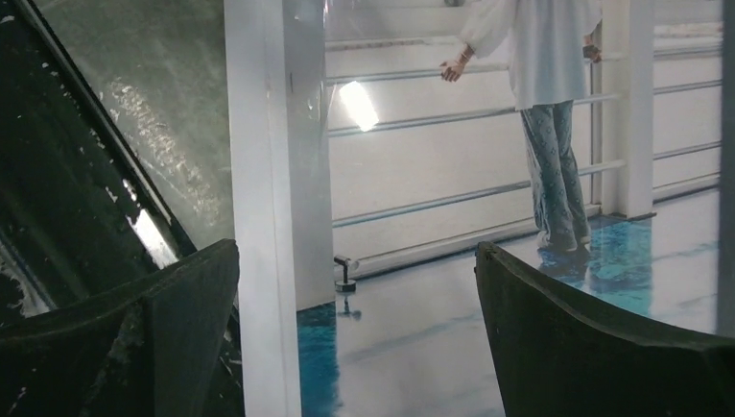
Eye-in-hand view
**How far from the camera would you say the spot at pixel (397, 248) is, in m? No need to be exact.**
Around 0.21 metres.

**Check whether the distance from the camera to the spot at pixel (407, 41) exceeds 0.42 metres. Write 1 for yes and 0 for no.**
0

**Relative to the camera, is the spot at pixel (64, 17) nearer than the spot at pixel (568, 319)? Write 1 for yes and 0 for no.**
0

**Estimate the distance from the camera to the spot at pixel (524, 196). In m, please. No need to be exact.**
0.21 metres from the camera.

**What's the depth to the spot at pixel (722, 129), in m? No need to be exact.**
Estimated at 0.22 metres.

